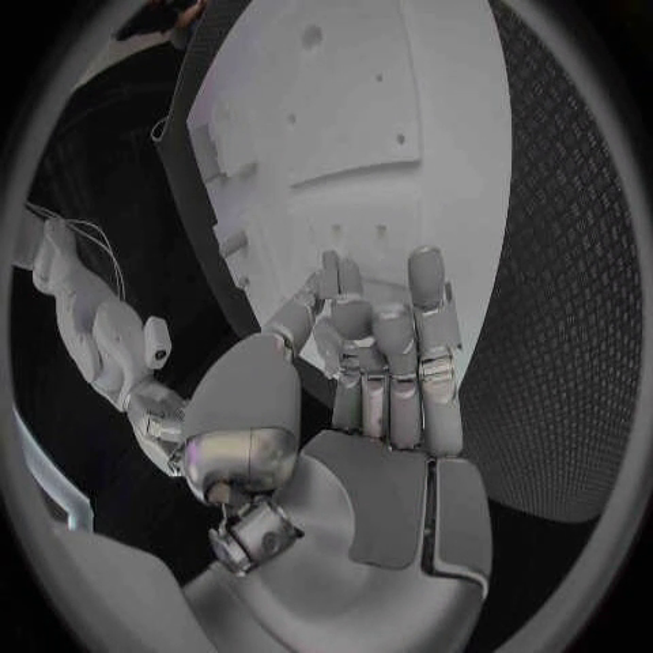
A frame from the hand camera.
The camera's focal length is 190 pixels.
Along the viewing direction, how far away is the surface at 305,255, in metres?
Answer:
0.17
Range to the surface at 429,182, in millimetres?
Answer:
83
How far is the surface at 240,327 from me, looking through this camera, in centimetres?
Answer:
52
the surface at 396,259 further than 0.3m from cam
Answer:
no
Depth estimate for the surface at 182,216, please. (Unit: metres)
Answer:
0.41
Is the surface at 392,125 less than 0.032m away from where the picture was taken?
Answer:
no
